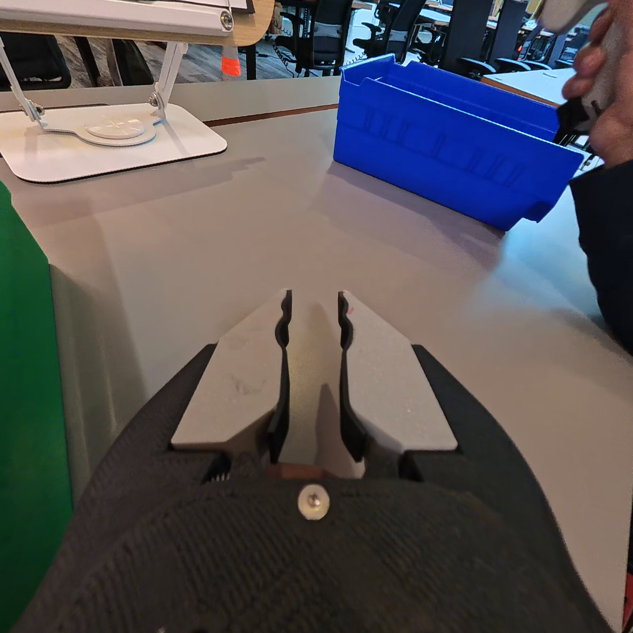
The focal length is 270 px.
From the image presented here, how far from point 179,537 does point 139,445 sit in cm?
2.6

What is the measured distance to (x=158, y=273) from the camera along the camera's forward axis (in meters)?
0.217

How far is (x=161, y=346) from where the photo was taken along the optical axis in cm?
18.1

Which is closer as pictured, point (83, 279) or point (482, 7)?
point (83, 279)

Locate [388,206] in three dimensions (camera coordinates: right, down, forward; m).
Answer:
(0.093, -0.141, 0.342)

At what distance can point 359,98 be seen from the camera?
12.09 inches

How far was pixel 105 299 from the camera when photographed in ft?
0.641

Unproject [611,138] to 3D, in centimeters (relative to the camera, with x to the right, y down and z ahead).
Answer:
(25.4, -15.3, 22.9)

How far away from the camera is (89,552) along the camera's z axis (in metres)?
0.047

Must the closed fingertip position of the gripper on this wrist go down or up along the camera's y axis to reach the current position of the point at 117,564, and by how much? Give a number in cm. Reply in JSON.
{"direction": "down", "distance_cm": 5.4}

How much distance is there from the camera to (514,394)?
20.6cm

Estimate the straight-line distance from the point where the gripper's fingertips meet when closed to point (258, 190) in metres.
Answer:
0.222

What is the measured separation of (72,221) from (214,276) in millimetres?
140

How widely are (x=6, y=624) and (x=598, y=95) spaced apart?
1.557 ft

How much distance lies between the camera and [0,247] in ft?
0.439

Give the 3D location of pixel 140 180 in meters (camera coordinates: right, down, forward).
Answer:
(-0.191, -0.148, 0.288)

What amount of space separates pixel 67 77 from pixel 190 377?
204.6 centimetres

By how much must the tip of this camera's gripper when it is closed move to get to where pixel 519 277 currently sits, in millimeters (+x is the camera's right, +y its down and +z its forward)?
(228, -30, 145)

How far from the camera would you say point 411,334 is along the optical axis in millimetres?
224

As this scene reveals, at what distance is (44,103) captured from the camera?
35.2 centimetres

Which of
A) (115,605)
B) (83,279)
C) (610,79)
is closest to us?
(115,605)

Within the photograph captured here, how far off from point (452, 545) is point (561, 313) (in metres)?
0.325

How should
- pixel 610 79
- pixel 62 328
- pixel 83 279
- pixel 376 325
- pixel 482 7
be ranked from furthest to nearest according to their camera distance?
pixel 482 7 → pixel 610 79 → pixel 83 279 → pixel 62 328 → pixel 376 325

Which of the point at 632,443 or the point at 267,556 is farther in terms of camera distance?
the point at 632,443

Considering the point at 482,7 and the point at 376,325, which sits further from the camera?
the point at 482,7

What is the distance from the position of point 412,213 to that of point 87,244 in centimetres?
34.7

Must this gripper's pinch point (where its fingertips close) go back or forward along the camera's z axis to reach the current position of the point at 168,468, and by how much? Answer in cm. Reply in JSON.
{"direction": "back", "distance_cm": 9.4}
